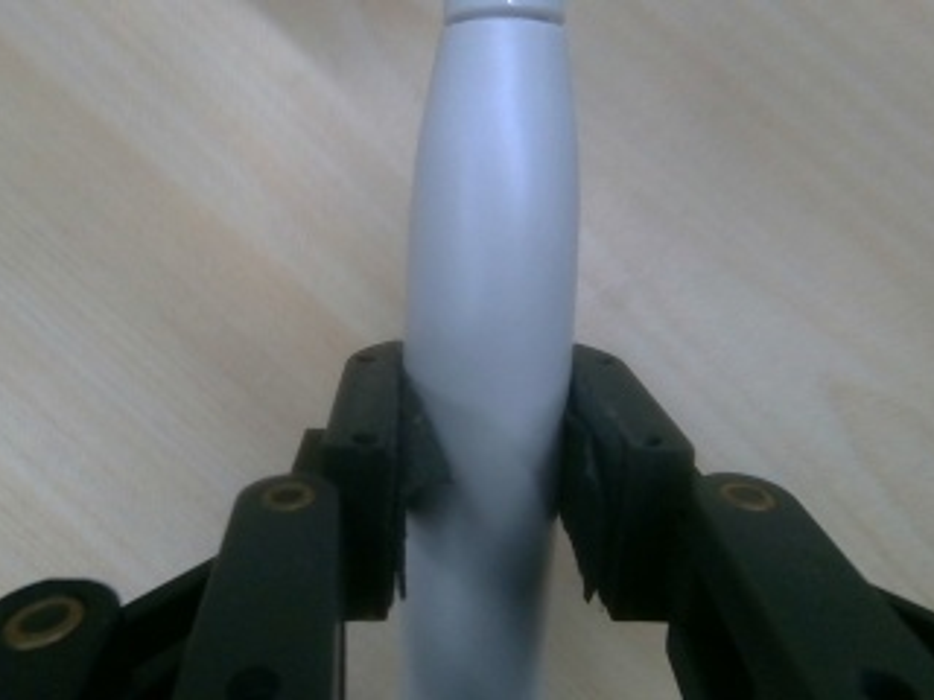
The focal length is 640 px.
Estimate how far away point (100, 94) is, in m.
0.158
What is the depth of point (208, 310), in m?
0.158
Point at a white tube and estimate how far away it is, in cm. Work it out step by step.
Location: (494, 196)
Edge pixels: (406, 347), (569, 352)
Size in the image = √((569 - 406)² + (352 - 347)²) = 163 px
Physical size ≈ 2.3 cm
Distance from the camera = focal length · physical size / size in the image = 640 · 2.3 / 163 = 9.0 cm
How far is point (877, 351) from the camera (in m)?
0.151
